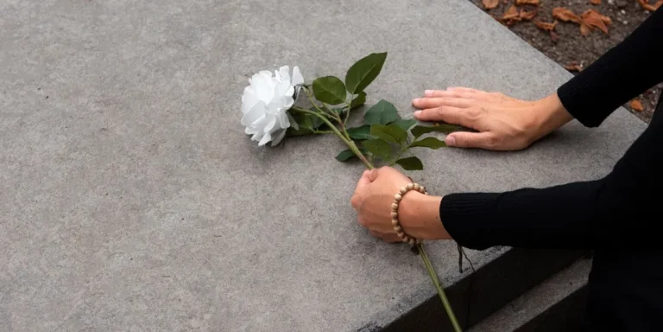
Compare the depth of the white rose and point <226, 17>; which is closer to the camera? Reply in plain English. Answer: The white rose, I think.
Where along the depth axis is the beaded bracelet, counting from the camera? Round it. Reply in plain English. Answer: Estimated at 1.2 m.
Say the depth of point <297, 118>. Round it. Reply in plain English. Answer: The depth is 1.3 m.
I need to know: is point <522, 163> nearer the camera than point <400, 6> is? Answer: yep
